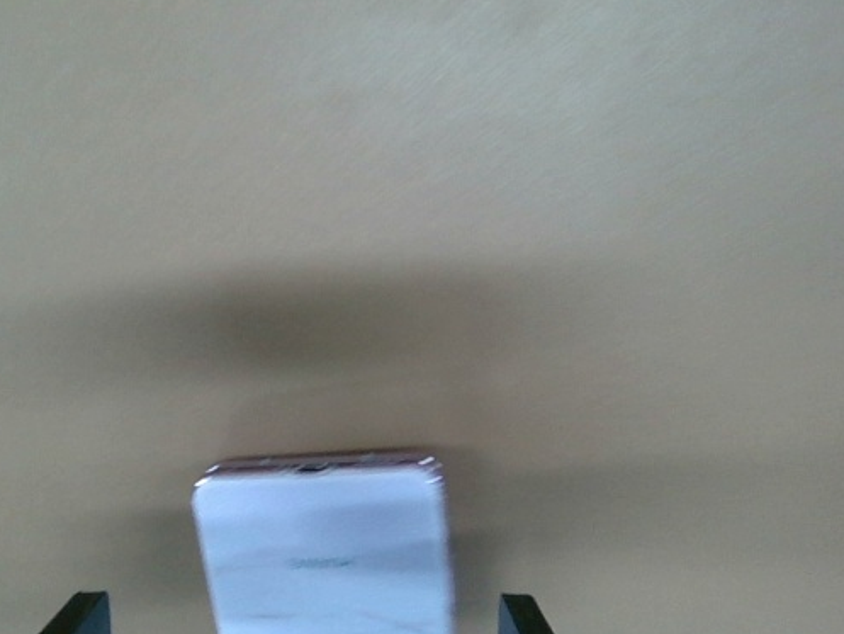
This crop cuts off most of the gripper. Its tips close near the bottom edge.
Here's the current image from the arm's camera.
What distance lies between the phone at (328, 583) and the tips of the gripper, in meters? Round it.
0.02 metres.

